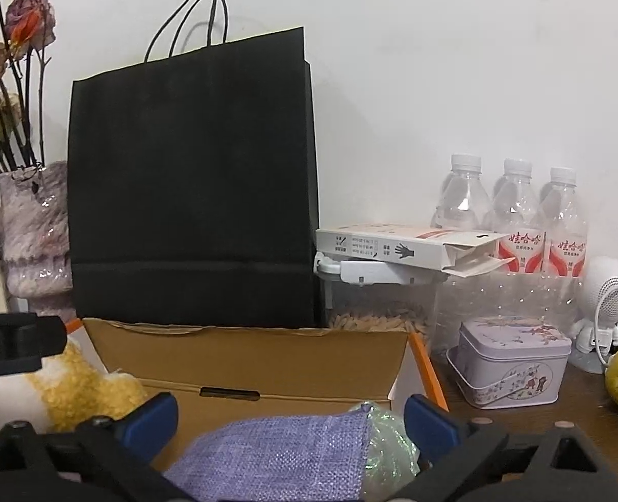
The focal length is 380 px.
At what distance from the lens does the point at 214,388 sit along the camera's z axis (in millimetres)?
333

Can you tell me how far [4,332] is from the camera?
102 mm

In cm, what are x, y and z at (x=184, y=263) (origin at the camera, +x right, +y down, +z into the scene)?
(-11.2, 0.9, 32.9)

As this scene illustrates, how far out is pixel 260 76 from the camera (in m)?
0.289

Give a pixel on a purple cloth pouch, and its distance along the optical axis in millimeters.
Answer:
(281, 456), 179 millimeters

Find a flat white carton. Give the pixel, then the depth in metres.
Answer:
[409, 246], 0.287 metres

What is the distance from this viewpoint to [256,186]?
307 millimetres

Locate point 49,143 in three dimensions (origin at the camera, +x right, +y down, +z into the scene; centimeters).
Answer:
(-37.0, -17.3, 44.2)

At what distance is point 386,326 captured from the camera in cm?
32.3

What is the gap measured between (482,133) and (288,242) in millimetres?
262

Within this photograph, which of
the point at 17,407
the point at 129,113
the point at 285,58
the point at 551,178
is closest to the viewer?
the point at 17,407

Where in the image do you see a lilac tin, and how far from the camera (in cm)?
[511, 369], 28.8 cm

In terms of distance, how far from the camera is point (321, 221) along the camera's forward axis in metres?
0.426

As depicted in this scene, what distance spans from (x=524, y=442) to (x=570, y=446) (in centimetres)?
1.3

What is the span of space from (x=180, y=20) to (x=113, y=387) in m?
0.430

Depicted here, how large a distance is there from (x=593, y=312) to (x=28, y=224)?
2.073 ft

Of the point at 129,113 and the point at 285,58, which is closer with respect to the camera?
the point at 285,58

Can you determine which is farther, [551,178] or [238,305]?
[551,178]

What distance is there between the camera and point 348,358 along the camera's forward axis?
0.311 meters

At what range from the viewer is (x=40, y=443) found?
6.1cm
